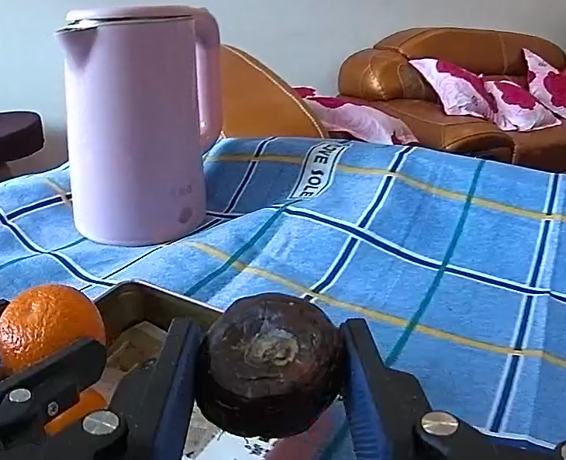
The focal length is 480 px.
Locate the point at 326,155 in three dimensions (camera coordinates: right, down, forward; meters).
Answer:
(0.045, -0.076, 0.481)

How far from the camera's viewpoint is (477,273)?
36.5cm

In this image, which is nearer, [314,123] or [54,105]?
[314,123]

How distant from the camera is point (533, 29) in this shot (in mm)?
3016

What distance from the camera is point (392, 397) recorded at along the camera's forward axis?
3.33 inches

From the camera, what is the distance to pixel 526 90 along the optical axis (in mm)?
2535

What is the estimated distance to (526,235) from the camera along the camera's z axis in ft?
1.228

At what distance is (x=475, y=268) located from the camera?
1.212ft

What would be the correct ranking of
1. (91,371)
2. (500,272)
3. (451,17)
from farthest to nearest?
1. (451,17)
2. (500,272)
3. (91,371)

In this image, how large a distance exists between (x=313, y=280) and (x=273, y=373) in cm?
27.0

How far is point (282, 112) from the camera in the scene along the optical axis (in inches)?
45.70

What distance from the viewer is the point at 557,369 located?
0.864 ft

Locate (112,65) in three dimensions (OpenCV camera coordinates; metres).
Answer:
(-0.139, -0.134, 0.355)

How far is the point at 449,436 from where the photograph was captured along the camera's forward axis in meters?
0.071

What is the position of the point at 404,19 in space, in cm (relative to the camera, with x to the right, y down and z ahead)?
(73.5, -124.8, 258.0)

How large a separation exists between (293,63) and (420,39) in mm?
740

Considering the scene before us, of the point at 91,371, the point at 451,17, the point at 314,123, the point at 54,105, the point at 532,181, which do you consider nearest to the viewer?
the point at 91,371

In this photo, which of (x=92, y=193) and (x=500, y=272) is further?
(x=92, y=193)

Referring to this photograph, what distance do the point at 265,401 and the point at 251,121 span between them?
1.088m

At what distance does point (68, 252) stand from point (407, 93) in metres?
2.173

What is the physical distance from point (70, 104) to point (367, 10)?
8.037 feet

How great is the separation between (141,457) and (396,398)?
47mm
